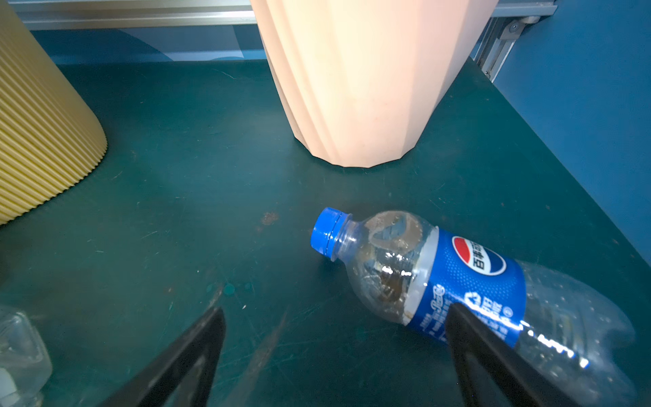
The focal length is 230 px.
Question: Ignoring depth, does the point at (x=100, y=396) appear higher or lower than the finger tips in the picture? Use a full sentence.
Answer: In the picture, the point at (x=100, y=396) appears lower than the finger tips.

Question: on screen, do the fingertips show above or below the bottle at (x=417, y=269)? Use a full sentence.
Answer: The fingertips appear below the bottle at (x=417, y=269) in the image.

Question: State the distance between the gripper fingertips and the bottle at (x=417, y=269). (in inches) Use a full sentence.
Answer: The distance from the fingertips to the bottle at (x=417, y=269) is 2.1 in.

